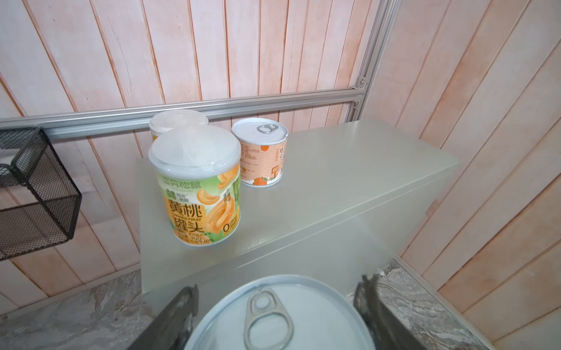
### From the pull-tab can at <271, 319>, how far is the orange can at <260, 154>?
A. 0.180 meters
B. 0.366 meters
A

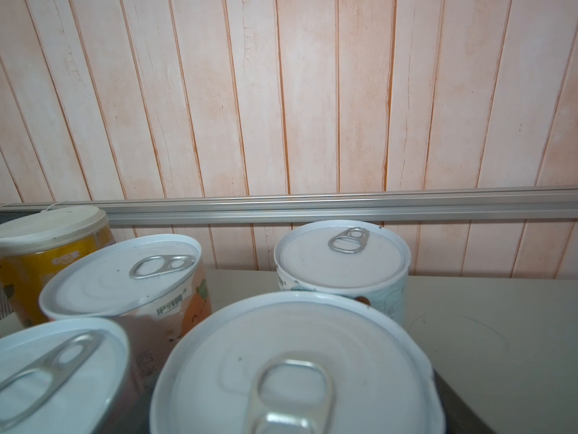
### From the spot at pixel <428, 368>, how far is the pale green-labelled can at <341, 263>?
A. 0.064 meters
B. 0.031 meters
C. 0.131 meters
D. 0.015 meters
A

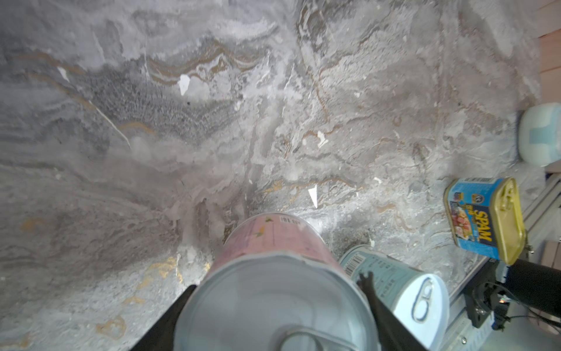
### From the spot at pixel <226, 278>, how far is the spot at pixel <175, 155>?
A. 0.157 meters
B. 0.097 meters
B

